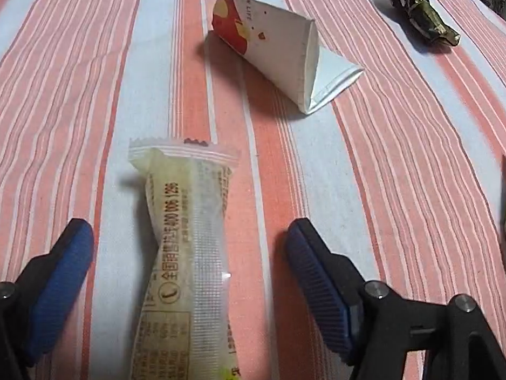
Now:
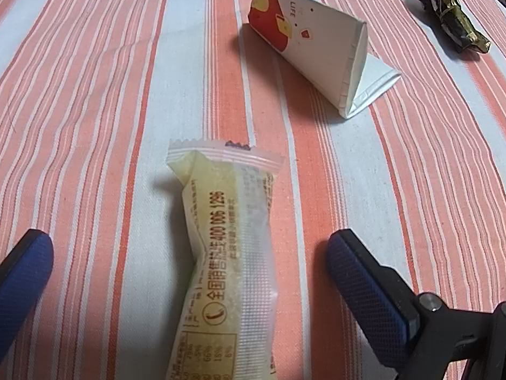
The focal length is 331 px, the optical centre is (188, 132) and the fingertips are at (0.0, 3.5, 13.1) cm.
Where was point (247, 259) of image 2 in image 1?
[199, 243]
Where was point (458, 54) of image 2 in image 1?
[427, 48]
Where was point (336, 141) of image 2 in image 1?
[297, 136]
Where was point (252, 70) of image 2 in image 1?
[216, 74]
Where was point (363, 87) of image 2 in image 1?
[322, 83]
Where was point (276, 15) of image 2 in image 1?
[235, 20]
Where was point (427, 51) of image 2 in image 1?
[393, 46]
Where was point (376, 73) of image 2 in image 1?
[336, 70]
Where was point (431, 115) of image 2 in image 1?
[396, 107]
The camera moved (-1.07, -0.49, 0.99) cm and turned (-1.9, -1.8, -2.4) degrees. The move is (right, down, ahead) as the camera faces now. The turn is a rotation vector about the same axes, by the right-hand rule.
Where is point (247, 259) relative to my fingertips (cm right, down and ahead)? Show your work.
Same point in image 1: (199, 243)
Lens distortion: too large to triangulate
Depth ≈ 8.2 cm
Right of the camera ≈ 1.6 cm
Down from the camera ≈ 3.3 cm
Offset = (right, down, depth) − fingertips = (1.6, 3.3, 8.2) − (0.0, 3.5, 13.1) = (1.6, -0.2, -4.9) cm
If I closed now, would that point be between the fingertips? maybe
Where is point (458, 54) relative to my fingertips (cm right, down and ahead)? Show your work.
Same point in image 1: (427, 48)
Lens distortion: too large to triangulate
Depth ≈ 18.3 cm
Right of the camera ≈ 20.4 cm
Down from the camera ≈ -5.9 cm
Offset = (right, down, depth) − fingertips = (20.4, -5.9, 18.3) − (0.0, 3.5, 13.1) = (20.4, -9.4, 5.2) cm
If I closed now, would that point be between the fingertips? no
